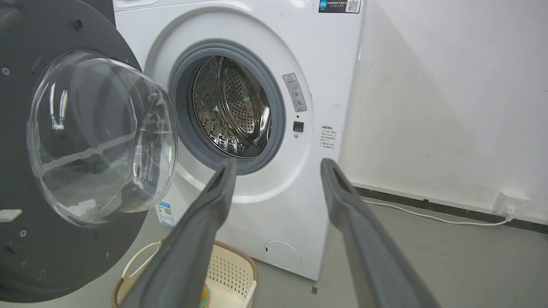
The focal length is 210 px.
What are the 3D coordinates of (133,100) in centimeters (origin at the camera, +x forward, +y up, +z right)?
(35.9, 8.9, -24.1)

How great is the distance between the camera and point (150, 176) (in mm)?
378

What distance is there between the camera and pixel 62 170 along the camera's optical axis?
262mm

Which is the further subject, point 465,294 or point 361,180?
point 361,180

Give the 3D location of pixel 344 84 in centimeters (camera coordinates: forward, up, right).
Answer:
(37.7, 12.1, 12.8)

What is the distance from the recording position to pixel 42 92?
0.245 metres

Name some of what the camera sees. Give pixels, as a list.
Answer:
- QR code [353,6]

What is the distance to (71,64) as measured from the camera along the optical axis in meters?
0.280

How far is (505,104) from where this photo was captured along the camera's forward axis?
690 millimetres

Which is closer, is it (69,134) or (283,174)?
(69,134)

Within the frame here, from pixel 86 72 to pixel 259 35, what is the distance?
0.978 ft

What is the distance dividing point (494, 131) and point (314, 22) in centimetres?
84.3

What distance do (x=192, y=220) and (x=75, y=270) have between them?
0.353 metres

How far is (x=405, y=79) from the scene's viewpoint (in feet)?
2.570

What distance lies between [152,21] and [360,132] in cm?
83.2

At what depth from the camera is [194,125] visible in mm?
646

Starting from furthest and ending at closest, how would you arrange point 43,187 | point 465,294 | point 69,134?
point 465,294 > point 69,134 > point 43,187

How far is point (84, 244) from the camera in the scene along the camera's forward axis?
299 mm
